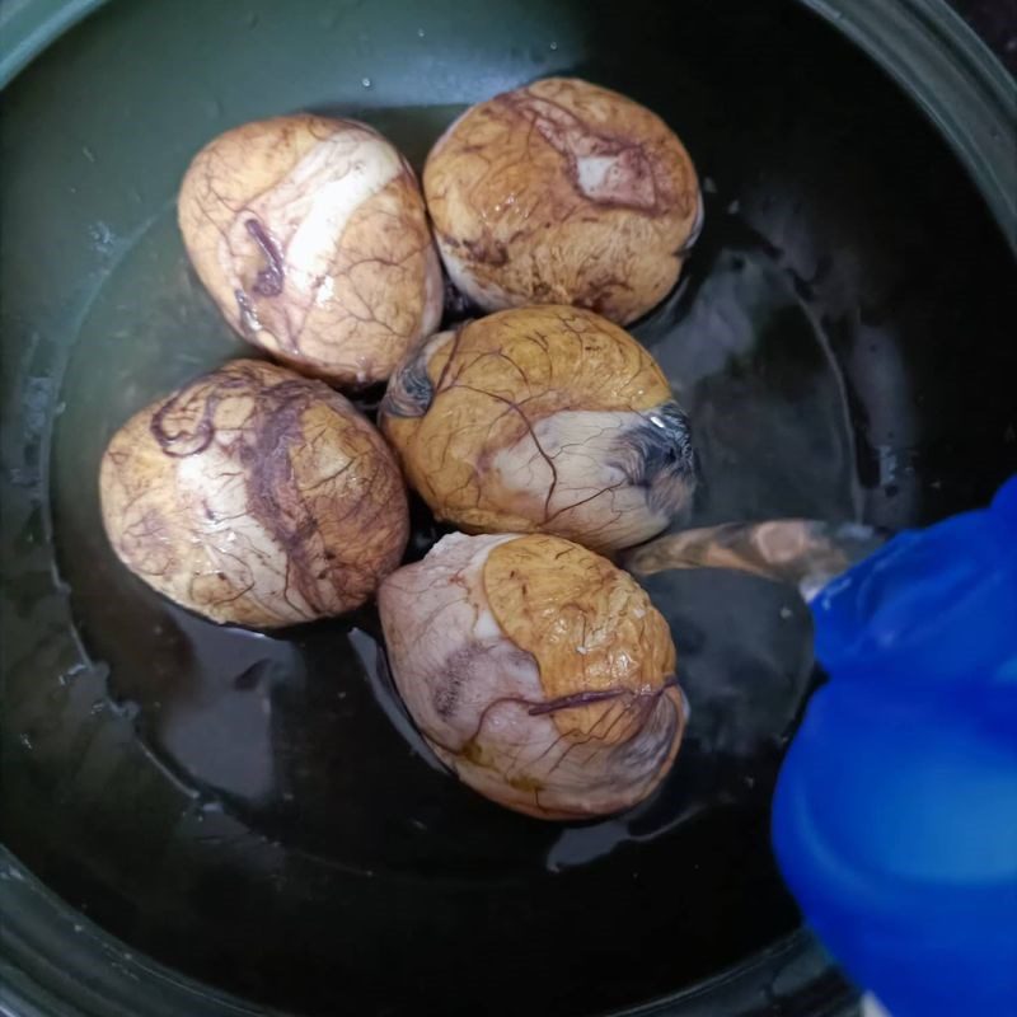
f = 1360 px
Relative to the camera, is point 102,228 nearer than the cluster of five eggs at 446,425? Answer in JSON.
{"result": false}

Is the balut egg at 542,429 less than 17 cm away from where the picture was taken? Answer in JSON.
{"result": false}

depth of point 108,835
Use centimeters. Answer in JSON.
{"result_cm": 25.3}

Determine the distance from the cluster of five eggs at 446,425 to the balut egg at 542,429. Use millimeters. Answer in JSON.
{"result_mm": 17}

